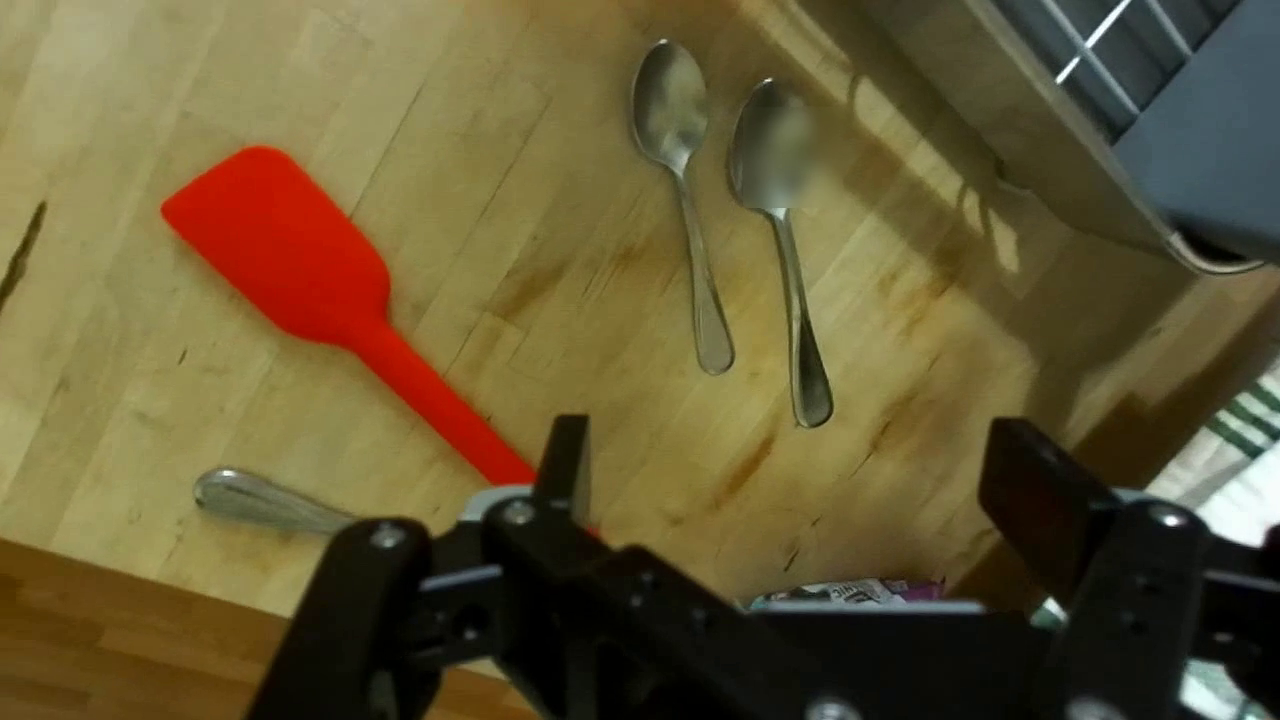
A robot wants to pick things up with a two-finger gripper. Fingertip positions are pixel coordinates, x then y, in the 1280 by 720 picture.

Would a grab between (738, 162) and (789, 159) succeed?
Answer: No

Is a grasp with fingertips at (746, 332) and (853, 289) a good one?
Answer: No

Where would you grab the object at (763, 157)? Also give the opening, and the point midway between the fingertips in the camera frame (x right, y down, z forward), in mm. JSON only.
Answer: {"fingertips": [[679, 179], [847, 162]], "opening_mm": 84, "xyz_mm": [56, -90, 344]}

